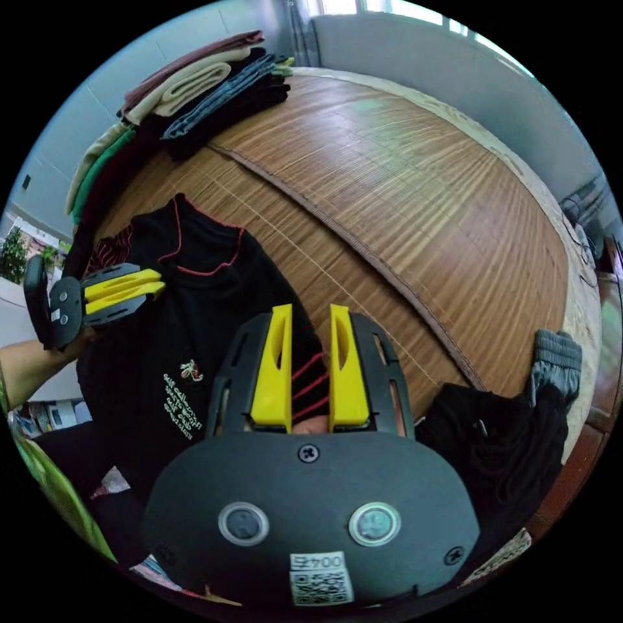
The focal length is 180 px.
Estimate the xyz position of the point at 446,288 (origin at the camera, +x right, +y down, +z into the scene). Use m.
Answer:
(0.132, -0.028, 0.149)

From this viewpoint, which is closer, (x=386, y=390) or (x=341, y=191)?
(x=386, y=390)

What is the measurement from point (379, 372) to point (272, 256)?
0.14 meters

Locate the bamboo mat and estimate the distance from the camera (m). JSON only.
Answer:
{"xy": [421, 189], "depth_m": 0.167}

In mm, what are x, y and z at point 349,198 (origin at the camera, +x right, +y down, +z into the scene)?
(39, -127, 170)

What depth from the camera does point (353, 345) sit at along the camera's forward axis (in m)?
0.09

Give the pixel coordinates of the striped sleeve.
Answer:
(308,383)

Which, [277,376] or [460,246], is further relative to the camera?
[460,246]

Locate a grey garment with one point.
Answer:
[555,363]

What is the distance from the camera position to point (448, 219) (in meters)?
0.16

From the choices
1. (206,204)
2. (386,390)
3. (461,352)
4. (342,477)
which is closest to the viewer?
(342,477)

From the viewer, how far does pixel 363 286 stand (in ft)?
0.52

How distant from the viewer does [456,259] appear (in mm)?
152

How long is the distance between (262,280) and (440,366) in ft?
0.61

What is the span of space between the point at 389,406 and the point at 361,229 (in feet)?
0.52

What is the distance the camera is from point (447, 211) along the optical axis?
0.527 feet

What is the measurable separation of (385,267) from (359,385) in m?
0.12

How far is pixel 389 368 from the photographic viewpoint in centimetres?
7.6

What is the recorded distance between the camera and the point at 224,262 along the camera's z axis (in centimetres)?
16.7

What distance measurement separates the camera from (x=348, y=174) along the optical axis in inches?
6.94
